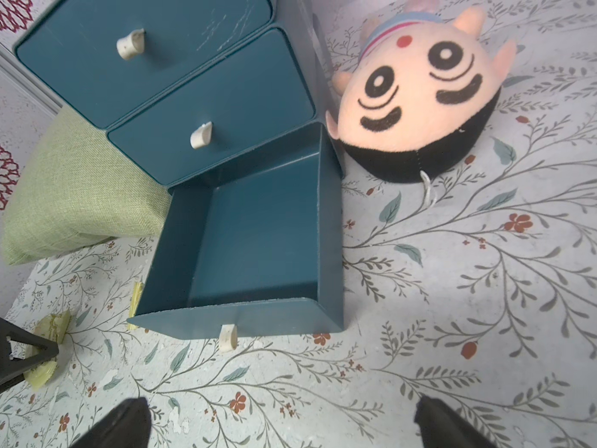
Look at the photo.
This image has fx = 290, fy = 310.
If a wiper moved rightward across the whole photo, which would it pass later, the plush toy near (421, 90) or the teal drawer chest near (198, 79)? the plush toy
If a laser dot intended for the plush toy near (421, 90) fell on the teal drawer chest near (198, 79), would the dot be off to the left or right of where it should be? left
